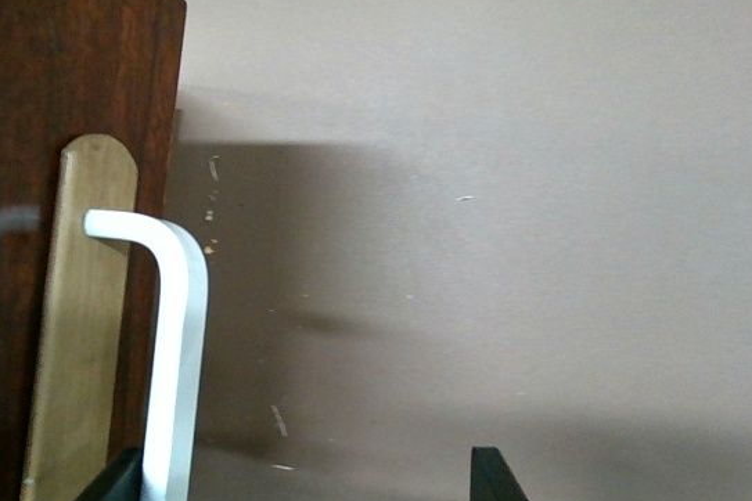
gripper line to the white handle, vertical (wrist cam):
0.068 m up.
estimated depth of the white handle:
0.142 m.
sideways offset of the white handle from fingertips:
0.037 m left.
